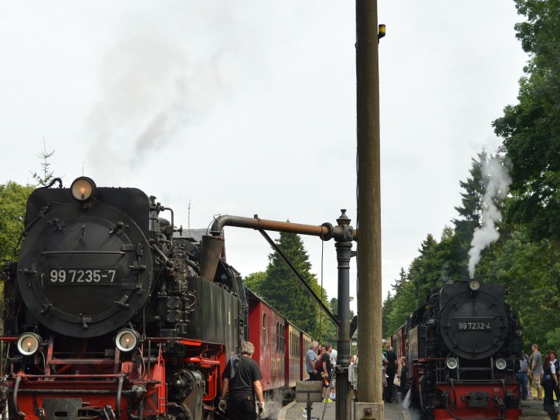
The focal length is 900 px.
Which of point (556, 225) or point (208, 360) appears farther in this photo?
point (556, 225)

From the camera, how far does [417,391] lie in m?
22.9

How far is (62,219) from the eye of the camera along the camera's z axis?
11050 millimetres

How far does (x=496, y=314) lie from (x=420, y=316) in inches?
139

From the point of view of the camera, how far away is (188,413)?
11.0m

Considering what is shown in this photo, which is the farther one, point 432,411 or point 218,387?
point 432,411

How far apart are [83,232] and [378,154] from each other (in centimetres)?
413

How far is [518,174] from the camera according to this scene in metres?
25.0

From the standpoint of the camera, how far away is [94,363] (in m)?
10.3

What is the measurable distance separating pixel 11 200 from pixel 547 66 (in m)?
33.5

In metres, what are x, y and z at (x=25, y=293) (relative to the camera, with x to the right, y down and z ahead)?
(-3.07, 1.01, 10.85)

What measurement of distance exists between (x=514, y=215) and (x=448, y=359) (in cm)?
790

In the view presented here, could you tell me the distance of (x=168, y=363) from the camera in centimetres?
1108

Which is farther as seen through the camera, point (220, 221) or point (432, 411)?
point (432, 411)

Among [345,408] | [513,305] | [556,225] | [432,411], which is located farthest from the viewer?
[513,305]

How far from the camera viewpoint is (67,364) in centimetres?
1043

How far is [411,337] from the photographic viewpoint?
24294mm

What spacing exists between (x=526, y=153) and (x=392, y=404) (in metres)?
7.84

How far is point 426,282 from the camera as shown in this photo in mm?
77172

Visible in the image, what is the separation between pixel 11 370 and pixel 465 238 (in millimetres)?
62314

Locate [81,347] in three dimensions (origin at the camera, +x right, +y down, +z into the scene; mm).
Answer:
(-2424, 1685, 10968)

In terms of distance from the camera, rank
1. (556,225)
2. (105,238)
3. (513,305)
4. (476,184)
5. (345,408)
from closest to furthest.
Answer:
(105,238) → (345,408) → (556,225) → (513,305) → (476,184)

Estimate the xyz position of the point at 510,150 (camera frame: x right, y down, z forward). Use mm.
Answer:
(6491, -1685, 25341)
